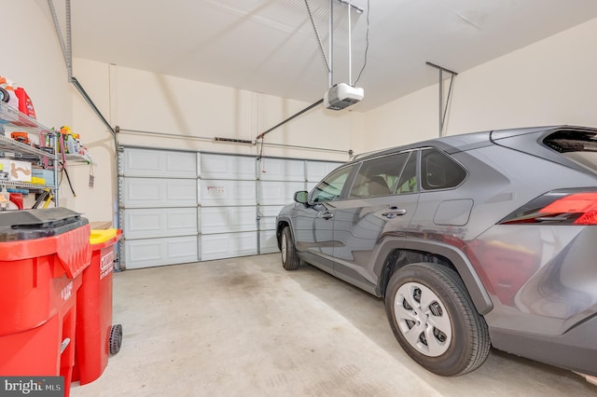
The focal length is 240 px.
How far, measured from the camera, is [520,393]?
4.83 ft

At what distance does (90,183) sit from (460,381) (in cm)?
544

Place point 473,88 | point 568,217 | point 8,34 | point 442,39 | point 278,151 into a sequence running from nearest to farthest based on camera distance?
point 568,217
point 8,34
point 442,39
point 473,88
point 278,151

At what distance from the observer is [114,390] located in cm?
153

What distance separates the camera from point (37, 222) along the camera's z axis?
1051mm

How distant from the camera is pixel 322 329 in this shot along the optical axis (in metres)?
2.23

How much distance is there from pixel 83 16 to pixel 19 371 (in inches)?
158

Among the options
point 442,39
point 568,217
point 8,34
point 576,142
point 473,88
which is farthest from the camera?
point 473,88

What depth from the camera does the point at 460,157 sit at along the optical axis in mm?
1599

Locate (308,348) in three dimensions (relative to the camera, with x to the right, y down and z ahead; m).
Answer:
(0.08, 1.23, 1.95)

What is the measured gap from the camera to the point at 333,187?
3.05 metres

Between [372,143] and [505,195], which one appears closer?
[505,195]

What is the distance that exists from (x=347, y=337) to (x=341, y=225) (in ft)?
3.43

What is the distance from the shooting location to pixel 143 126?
4.45m

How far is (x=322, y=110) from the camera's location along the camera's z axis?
6199mm

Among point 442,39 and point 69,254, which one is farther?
point 442,39

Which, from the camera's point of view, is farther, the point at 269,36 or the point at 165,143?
the point at 165,143

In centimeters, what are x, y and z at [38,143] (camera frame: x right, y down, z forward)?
(-288, -60, 263)

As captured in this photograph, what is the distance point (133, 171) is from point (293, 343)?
4.19 metres

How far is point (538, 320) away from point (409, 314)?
2.39ft

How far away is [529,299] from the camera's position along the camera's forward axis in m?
1.19

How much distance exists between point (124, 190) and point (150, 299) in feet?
7.73

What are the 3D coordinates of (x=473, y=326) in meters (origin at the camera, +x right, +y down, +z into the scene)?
(1.04, 0.77, 1.42)
